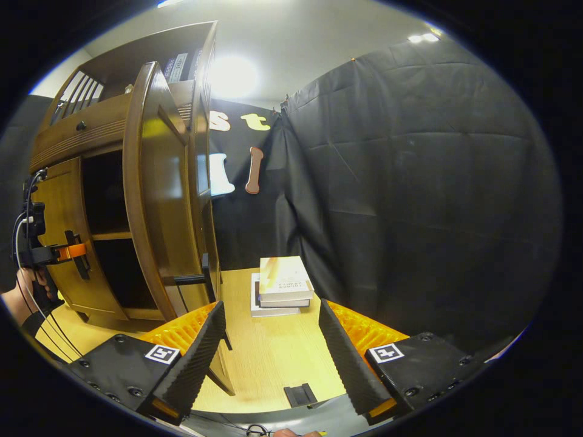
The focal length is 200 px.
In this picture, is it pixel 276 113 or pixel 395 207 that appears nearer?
pixel 395 207

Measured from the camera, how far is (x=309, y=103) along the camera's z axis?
1000 millimetres

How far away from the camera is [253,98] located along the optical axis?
1346mm

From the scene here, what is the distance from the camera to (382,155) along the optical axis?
2.108 feet

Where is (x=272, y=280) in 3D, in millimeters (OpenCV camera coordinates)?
(-58, 226, 588)

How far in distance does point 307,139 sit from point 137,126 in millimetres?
1124

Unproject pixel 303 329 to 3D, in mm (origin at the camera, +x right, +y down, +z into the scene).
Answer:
(45, 369, 483)

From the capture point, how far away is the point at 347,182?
33.04 inches

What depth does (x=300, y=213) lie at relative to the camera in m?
1.18

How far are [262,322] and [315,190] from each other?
0.81 meters

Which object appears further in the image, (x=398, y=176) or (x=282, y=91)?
(x=282, y=91)

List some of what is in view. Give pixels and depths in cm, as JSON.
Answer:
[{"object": "light wooden floor", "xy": [265, 358], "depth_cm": 37.2}]

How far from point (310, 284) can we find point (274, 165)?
3.074 feet

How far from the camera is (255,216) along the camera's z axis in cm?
112.7

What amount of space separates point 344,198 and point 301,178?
1.337 feet

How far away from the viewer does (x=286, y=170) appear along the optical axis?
4.127 ft

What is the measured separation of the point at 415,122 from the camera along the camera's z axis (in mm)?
474

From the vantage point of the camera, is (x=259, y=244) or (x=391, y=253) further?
(x=259, y=244)
